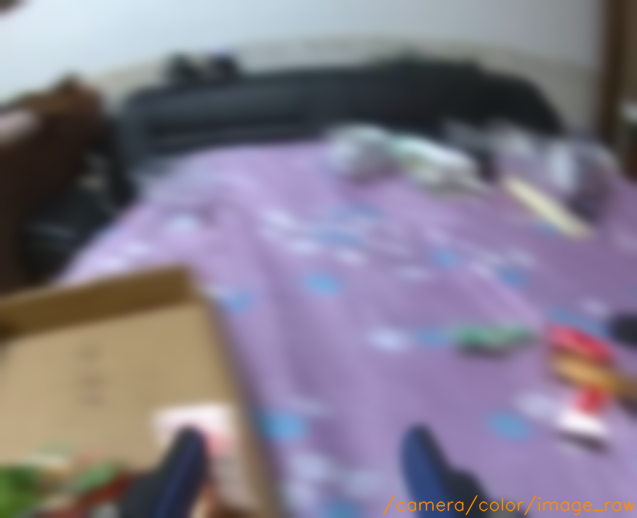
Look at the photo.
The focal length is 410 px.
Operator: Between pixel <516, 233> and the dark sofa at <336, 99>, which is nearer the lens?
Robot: pixel <516, 233>
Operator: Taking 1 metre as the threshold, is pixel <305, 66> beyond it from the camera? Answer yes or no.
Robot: Yes.
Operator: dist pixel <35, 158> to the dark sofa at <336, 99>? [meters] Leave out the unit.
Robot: 1.12
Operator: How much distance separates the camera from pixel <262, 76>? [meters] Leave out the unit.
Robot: 1.51
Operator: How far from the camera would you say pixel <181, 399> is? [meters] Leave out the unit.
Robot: 0.24
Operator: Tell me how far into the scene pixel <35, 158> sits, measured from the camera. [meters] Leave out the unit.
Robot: 1.17
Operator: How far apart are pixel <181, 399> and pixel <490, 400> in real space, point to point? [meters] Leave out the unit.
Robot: 0.21
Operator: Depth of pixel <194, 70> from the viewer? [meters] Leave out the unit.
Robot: 1.55
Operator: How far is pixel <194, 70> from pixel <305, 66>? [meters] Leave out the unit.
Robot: 0.46
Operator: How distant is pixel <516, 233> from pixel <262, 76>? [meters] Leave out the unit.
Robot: 1.35
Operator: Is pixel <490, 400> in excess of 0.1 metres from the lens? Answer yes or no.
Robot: Yes.
